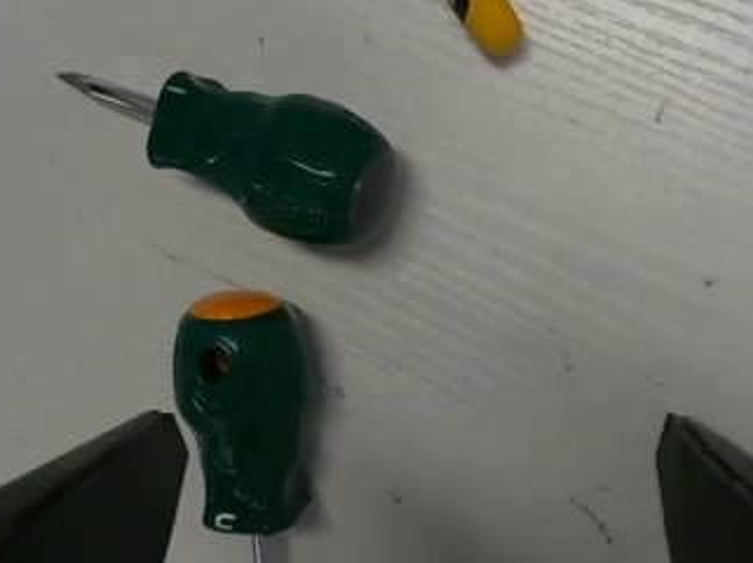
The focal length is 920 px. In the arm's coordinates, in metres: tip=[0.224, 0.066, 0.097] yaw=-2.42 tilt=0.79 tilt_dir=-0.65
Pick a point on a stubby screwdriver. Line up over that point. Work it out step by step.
Stubby screwdriver: pixel (299, 160)
Going straight down, the gripper lands at: (502, 359)
Gap right in the picture ≈ -0.042 m
Gap up in the picture ≈ 0.048 m
Picture right, in the arm's axes = (cos(yaw), sin(yaw)) = (cos(-2.42), sin(-2.42)) = (-0.751, -0.661)
Picture up, in the arm's axes = (-sin(yaw), cos(yaw)) = (0.661, -0.751)
Move = gap right × picture right + gap up × picture up = -0.042 × (-0.751, -0.661) + 0.048 × (0.661, -0.751) = (0.063, -0.008) m
New position = tip + move = (0.224, 0.066) + (0.063, -0.008) = (0.287, 0.058) m
Distance to move = √(0.063² + (-0.008)²) = 0.064 m
Lined up to begin with (within 0.02 m)? 0.064 ≥ 0.02, so no
